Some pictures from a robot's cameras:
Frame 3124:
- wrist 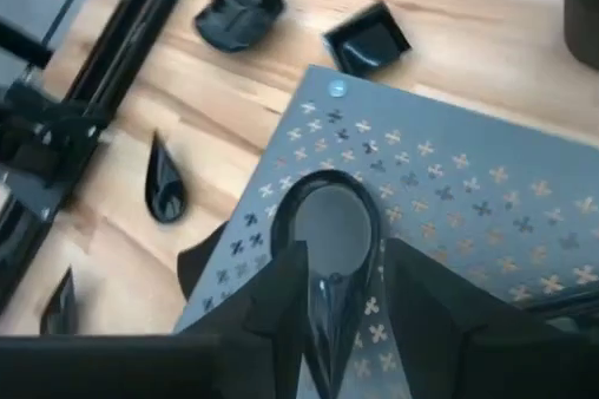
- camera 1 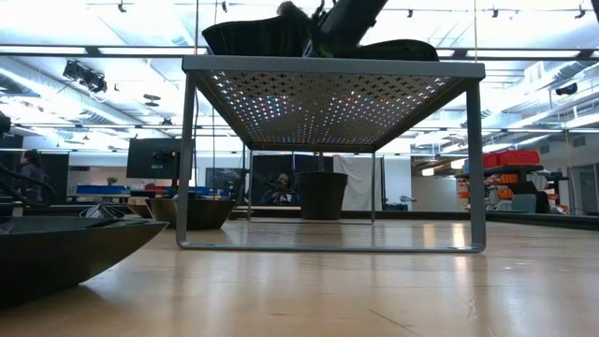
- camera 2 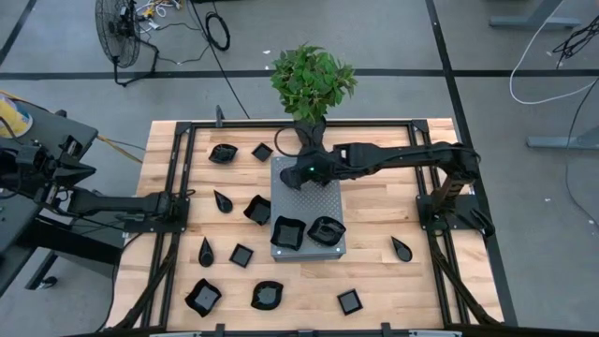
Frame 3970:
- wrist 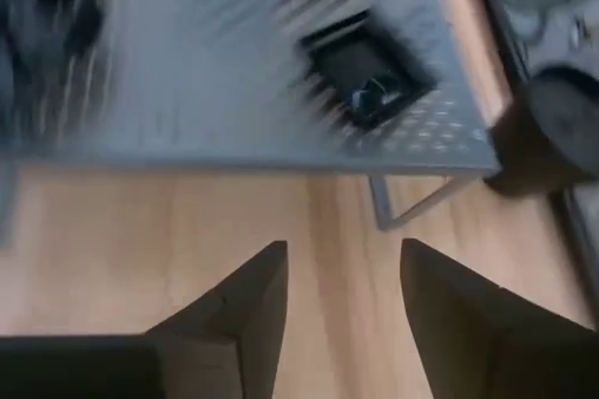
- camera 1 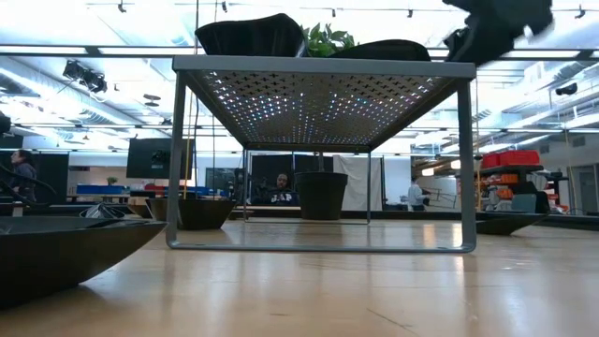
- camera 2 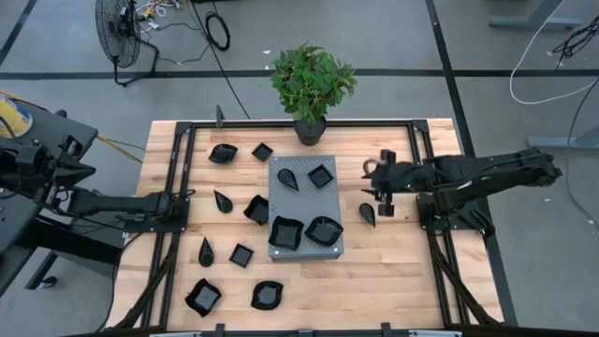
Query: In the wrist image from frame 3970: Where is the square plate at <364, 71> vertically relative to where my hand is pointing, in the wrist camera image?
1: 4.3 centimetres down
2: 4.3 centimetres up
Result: 2: 4.3 centimetres up
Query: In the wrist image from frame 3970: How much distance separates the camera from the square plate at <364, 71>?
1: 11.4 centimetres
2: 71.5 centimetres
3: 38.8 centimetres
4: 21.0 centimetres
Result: 4: 21.0 centimetres
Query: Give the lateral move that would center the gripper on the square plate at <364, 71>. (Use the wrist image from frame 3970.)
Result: 1.8 centimetres right
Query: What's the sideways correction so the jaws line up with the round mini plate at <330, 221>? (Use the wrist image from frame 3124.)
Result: 0.2 centimetres left
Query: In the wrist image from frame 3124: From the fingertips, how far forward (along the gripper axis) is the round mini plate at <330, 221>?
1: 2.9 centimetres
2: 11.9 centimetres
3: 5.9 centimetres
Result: 3: 5.9 centimetres
